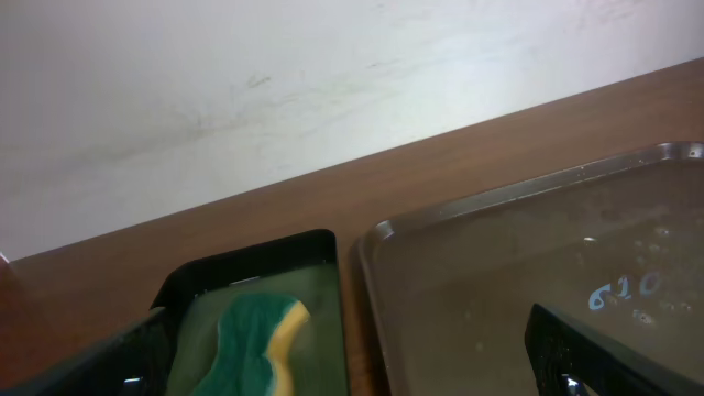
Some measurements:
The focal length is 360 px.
### the sponge at 262,319 or the tray at 575,240 closer to fingers
Format: JSON
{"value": "sponge"}

